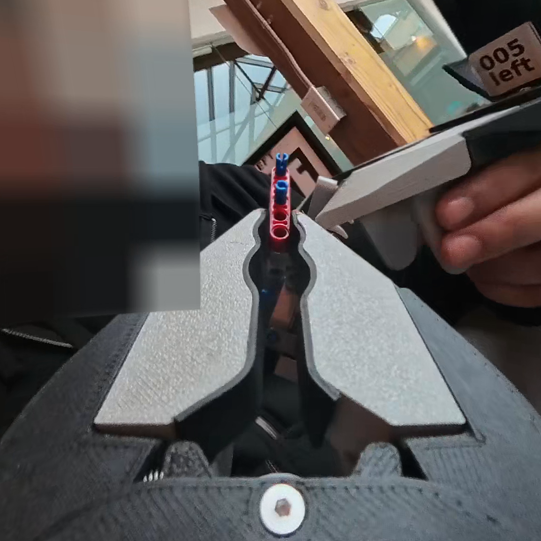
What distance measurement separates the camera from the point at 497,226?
0.524ft

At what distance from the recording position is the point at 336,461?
271mm

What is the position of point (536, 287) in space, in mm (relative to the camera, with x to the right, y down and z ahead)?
(140, 8, 194)

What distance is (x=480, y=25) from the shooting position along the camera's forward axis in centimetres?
19.3

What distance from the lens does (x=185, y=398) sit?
7.0 centimetres

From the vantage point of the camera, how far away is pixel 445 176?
142 millimetres

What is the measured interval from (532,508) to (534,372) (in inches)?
7.37

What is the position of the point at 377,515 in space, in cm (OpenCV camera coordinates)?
(1.4, 3.2, 5.1)

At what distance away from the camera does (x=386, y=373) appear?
74 millimetres

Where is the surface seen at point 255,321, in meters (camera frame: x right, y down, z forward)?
(-0.003, 0.011, 0.087)

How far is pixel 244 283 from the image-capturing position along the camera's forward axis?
0.318 feet

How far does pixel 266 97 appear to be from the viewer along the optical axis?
156.50 inches

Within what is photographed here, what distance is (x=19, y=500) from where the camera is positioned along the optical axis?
5.7cm
